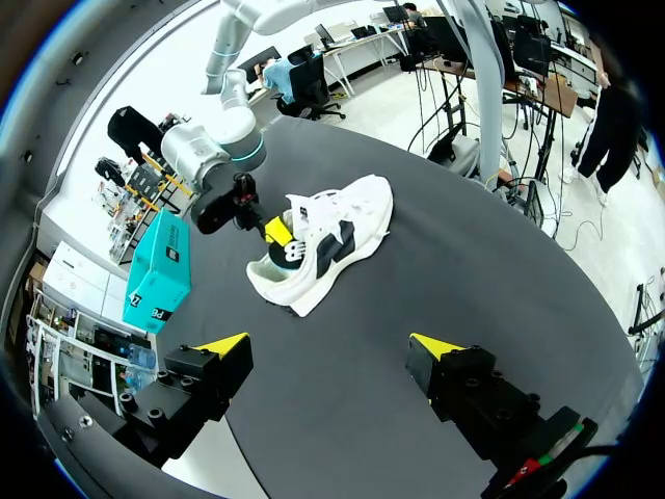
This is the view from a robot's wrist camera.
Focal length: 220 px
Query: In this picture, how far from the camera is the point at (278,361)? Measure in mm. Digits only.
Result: 344
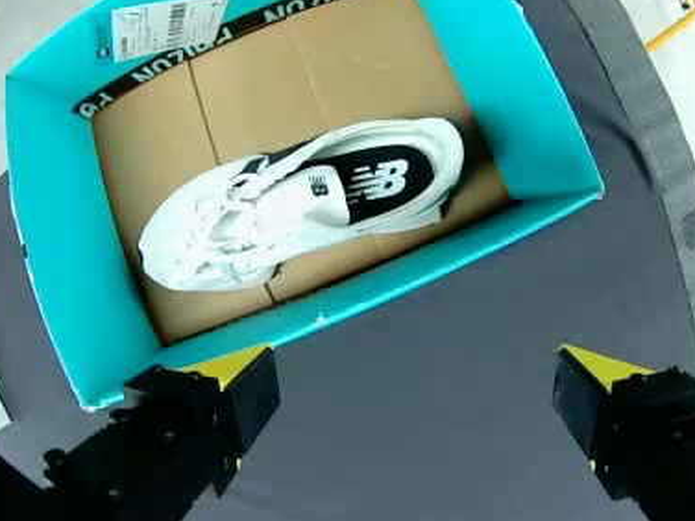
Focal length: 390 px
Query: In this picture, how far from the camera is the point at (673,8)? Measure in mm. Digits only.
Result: 1023
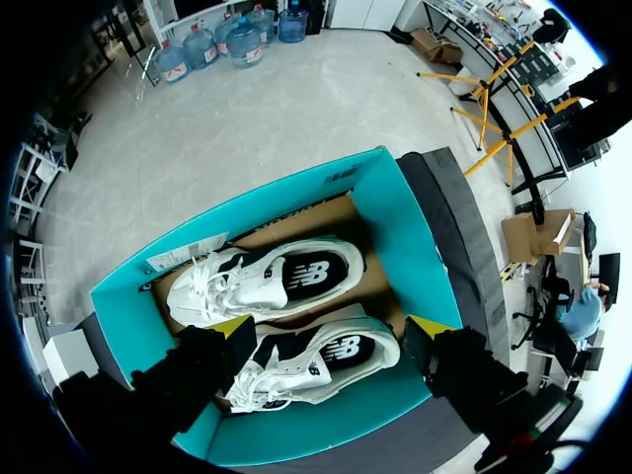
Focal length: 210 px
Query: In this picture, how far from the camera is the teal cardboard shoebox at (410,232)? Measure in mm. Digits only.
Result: 218
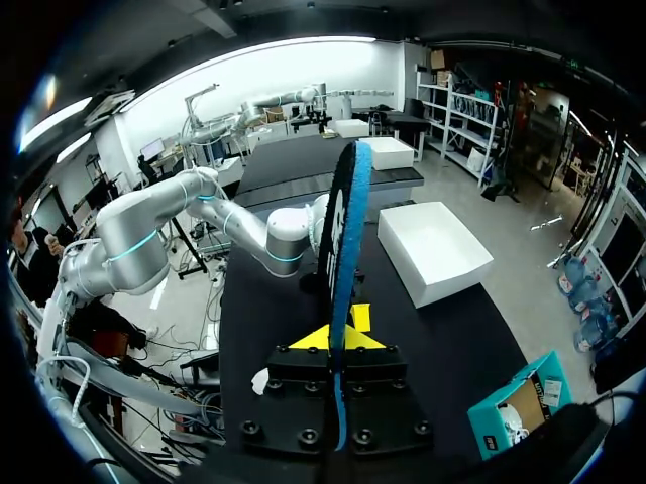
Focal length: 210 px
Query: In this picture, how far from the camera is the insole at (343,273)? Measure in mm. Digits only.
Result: 82
